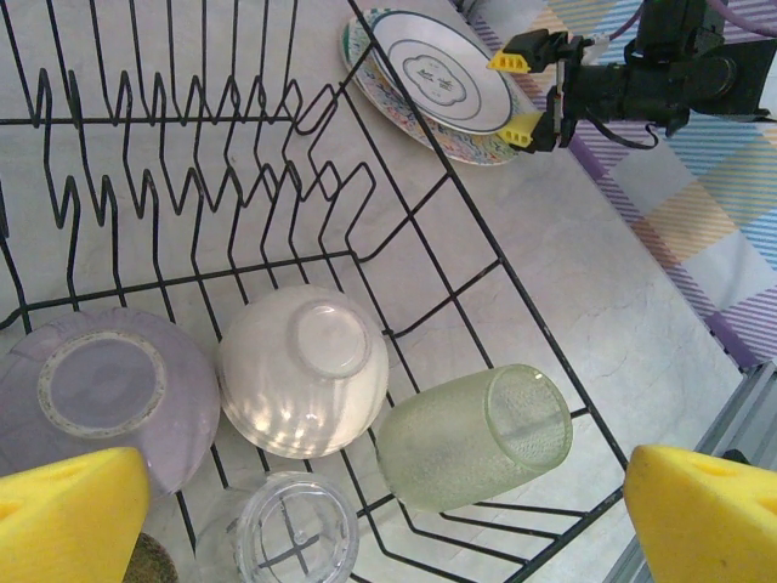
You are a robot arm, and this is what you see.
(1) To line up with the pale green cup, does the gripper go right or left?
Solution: right
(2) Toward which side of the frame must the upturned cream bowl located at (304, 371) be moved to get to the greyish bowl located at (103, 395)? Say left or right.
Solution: left
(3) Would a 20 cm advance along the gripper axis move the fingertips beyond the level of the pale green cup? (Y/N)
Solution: Y
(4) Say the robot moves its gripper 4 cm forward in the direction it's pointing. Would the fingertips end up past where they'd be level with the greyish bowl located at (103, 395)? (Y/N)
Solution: N
